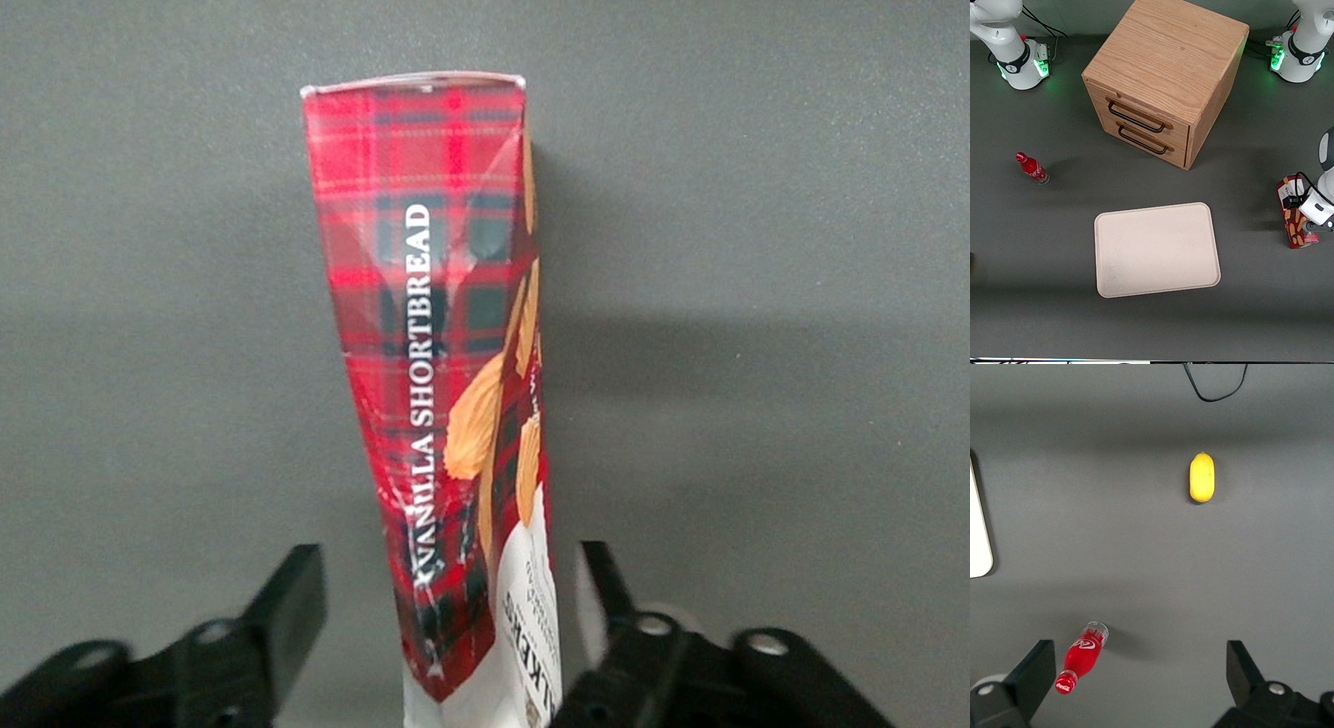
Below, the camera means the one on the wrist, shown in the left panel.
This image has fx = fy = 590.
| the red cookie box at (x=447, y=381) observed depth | 10.7 centimeters |
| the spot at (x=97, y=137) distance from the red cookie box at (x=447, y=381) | 17.6 centimeters |
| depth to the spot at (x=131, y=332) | 21.4 centimeters |
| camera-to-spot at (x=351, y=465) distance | 22.5 centimeters |
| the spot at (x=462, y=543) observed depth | 11.5 centimeters |
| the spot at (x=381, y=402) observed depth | 10.8 centimeters |
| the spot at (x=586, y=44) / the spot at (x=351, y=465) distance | 16.9 centimeters |
